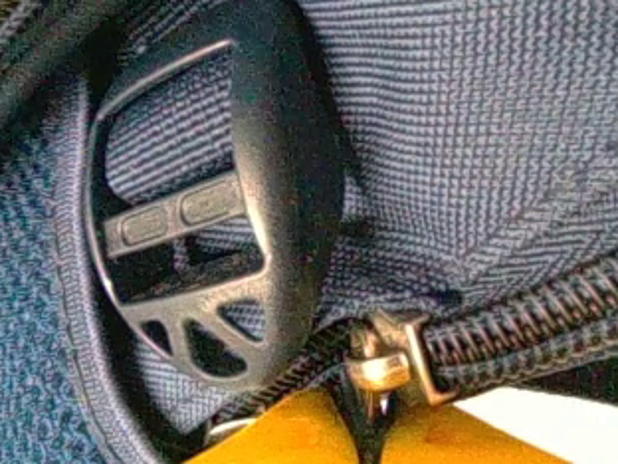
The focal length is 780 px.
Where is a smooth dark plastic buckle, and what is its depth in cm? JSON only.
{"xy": [199, 312], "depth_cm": 8.5}
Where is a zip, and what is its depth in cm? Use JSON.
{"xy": [432, 361], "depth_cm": 7.9}
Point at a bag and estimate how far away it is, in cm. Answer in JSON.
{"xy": [224, 38], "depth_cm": 8.3}
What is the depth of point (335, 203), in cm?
8.3
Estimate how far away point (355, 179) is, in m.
0.084
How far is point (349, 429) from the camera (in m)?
0.082
